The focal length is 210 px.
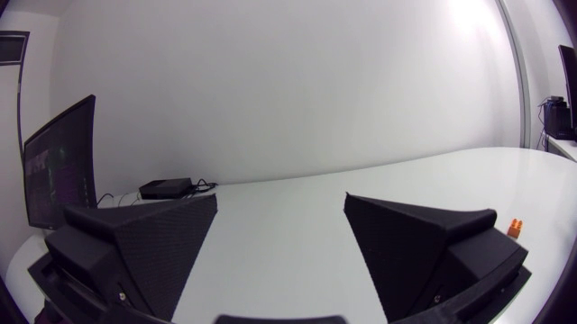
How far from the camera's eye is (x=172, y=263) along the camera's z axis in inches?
2.38

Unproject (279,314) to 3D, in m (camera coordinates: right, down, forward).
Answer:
(0.000, 0.229, 0.210)

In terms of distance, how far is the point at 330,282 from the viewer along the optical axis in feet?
0.84

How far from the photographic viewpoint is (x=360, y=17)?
2.134 ft

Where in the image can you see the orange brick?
(515, 228)

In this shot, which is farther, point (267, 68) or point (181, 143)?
point (181, 143)

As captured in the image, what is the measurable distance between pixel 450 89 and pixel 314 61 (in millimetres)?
646

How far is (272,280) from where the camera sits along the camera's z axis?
11.19 inches

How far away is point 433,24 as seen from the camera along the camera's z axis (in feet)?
1.98

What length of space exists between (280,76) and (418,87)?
574mm

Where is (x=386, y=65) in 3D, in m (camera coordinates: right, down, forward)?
(0.422, -0.319, 0.680)

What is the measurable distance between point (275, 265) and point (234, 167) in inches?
21.88

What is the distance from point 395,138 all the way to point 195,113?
0.83 metres

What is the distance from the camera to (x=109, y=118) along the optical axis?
860 mm

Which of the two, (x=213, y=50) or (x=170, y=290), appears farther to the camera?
(x=213, y=50)

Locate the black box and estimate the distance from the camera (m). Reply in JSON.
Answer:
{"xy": [166, 188], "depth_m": 0.734}

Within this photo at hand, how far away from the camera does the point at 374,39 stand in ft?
2.18

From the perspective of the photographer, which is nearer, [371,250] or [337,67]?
[371,250]

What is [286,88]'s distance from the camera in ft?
2.45
